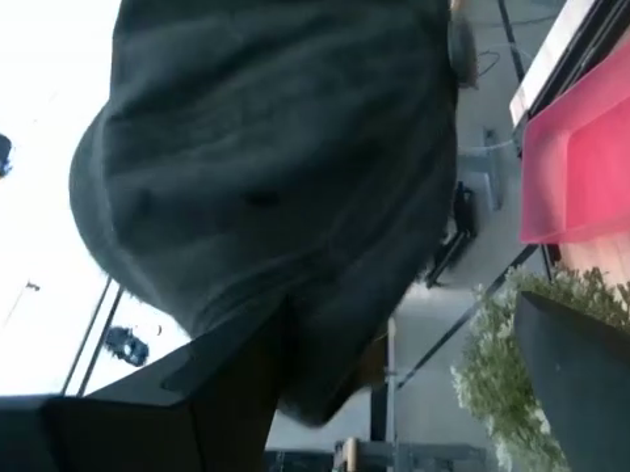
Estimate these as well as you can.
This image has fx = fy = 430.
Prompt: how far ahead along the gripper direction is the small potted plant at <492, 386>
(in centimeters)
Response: 19.4cm

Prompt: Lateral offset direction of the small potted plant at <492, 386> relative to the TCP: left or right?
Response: Right

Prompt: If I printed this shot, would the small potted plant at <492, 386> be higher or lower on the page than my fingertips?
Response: Lower

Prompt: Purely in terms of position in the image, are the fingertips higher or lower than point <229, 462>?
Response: Higher

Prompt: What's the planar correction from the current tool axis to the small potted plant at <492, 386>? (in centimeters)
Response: 9.4cm to the right / 17.9cm down

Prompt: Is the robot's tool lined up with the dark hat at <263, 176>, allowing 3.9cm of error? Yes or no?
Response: No

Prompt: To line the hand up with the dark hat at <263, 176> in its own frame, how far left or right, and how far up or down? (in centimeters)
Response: 3.7cm to the left / 3.3cm up

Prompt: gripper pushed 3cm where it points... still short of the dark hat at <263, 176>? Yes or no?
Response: No

